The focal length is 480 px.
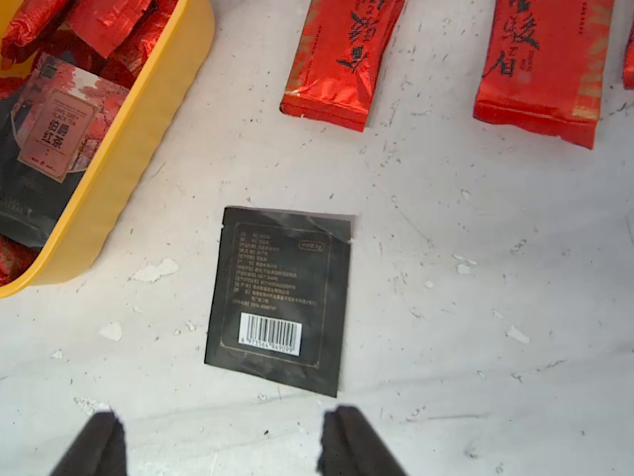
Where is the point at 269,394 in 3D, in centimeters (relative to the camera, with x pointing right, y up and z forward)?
(-3.0, -8.0, 28.7)

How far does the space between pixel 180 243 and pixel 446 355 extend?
16.3 cm

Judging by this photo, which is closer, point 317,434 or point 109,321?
point 317,434

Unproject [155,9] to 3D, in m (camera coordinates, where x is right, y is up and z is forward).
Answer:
(-0.105, 0.138, 0.284)

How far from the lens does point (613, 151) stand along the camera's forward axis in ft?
0.882

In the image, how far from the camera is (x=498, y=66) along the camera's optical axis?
0.874ft

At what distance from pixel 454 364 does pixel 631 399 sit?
70 millimetres

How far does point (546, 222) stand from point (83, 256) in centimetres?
26.3

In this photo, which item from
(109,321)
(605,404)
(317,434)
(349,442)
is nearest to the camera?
(349,442)

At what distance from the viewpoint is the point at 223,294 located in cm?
29.4

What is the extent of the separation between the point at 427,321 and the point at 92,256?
207mm

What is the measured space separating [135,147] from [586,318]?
0.822ft

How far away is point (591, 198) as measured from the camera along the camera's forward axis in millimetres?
269

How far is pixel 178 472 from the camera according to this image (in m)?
0.291

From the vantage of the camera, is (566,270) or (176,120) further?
(176,120)

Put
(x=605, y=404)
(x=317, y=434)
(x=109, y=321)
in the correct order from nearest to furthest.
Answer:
(x=605, y=404)
(x=317, y=434)
(x=109, y=321)

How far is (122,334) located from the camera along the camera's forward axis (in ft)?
1.007

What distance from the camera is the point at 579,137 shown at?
0.858 ft

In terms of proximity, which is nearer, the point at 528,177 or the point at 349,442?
the point at 349,442

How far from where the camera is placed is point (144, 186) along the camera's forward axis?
31.6cm

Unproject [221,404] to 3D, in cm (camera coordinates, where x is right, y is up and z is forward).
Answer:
(-5.8, -8.8, 29.1)

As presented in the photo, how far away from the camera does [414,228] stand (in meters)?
0.282

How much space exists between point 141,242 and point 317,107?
14.3 cm
